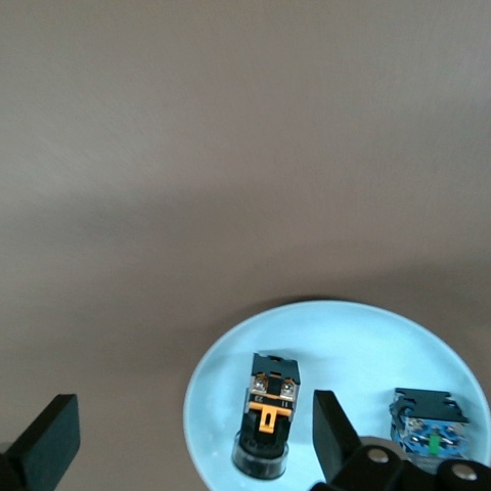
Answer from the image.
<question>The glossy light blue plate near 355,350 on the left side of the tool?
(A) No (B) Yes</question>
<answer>A</answer>
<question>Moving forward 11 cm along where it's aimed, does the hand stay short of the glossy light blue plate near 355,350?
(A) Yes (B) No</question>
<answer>B</answer>
